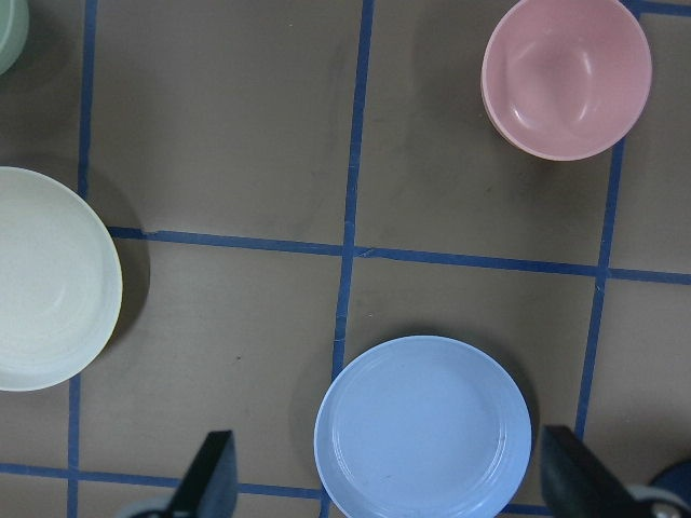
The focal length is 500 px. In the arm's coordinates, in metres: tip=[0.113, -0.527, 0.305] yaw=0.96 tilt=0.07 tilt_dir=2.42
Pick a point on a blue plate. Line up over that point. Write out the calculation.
Blue plate: at (423, 426)
Going straight down, the gripper lands at: (359, 307)
Gap right in the picture ~ 0.061 m
Gap up in the picture ~ -0.116 m
Picture right, in the arm's axes = (cos(yaw), sin(yaw)) = (cos(0.96), sin(0.96)) = (0.574, 0.819)
Picture up, in the arm's axes = (-sin(yaw), cos(yaw)) = (-0.819, 0.574)
Move = gap right * picture right + gap up * picture up = 0.061 * (0.574, 0.819) + (-0.116) * (-0.819, 0.574) = (0.130, -0.017) m
Target = tip + move = (0.113, -0.527) + (0.130, -0.017) = (0.243, -0.544) m
Length of the move = sqrt(0.130**2 + (-0.017)**2) = 0.131 m
Lined up already (within 0.02 m)? 0.131 >= 0.02, so no
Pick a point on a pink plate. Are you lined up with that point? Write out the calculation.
Pink plate: at (567, 65)
Going straight down, the gripper lands at: (359, 307)
Gap right in the picture ~ 0.187 m
Gap up in the picture ~ 0.214 m
Picture right, in the arm's axes = (cos(yaw), sin(yaw)) = (cos(0.96), sin(0.96)) = (0.574, 0.819)
Picture up, in the arm's axes = (-sin(yaw), cos(yaw)) = (-0.819, 0.574)
Move = gap right * picture right + gap up * picture up = 0.187 * (0.574, 0.819) + 0.214 * (-0.819, 0.574) = (-0.068, 0.276) m
Target = tip + move = (0.113, -0.527) + (-0.068, 0.276) = (0.045, -0.251) m
Length of the move = sqrt((-0.068)**2 + 0.276**2) = 0.284 m
Lined up (within 0.02 m)? 0.284 >= 0.02, so no
